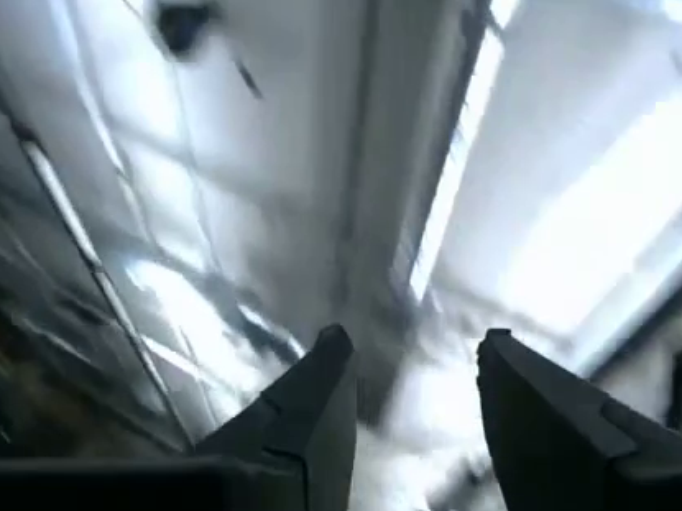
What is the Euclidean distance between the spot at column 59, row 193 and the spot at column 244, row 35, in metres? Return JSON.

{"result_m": 1.116}

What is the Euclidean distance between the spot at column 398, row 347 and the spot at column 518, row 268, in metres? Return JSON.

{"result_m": 0.462}

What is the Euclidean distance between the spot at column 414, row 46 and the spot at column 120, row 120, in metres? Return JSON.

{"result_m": 0.881}

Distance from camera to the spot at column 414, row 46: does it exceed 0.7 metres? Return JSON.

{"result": true}

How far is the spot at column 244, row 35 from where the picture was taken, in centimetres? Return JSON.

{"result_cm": 104.4}

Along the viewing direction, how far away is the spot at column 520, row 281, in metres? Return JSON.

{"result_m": 1.061}

